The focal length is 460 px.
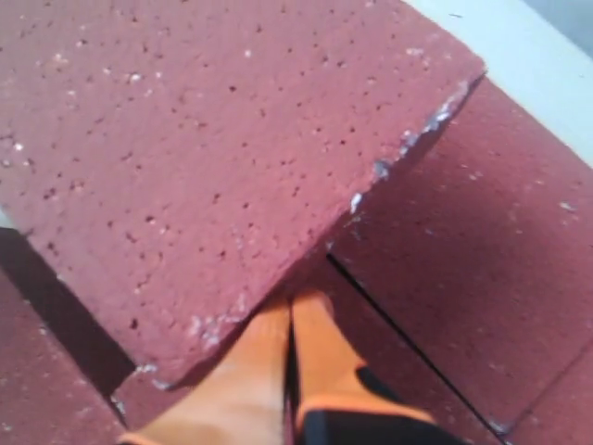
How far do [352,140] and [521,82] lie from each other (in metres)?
0.182

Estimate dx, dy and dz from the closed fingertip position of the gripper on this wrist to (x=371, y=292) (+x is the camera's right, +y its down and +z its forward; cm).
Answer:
(3.5, 0.9, 8.8)

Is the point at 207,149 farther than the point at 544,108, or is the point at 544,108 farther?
the point at 544,108

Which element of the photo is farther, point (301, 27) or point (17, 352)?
point (17, 352)

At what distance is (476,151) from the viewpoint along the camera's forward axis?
216 millimetres

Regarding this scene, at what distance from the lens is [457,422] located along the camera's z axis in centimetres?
19.5

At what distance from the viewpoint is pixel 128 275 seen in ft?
0.334

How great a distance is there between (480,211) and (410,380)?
0.082m

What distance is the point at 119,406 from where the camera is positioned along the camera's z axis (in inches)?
8.17

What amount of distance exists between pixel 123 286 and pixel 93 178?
26 mm

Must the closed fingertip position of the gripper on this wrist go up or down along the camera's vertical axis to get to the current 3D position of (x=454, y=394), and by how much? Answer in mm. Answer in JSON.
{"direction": "down", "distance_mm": 51}

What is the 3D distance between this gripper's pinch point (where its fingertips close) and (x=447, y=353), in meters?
0.109

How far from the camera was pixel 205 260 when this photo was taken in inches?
4.01

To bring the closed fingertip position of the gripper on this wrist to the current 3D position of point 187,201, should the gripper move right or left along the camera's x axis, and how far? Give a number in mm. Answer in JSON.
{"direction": "left", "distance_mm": 24}

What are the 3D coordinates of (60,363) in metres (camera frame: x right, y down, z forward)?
(-0.106, 0.074, 0.210)

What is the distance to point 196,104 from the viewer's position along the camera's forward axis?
110 mm

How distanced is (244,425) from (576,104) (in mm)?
253

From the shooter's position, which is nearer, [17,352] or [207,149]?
[207,149]

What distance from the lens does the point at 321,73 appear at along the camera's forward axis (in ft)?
0.364

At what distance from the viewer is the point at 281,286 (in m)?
0.103

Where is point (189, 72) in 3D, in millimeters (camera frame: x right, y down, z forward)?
(-26, -31, 112)

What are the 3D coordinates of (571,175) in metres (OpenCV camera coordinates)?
(0.125, -0.012, 0.210)

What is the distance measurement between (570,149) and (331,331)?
176 mm

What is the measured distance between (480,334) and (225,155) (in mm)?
151

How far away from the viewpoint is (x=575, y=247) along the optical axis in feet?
0.666
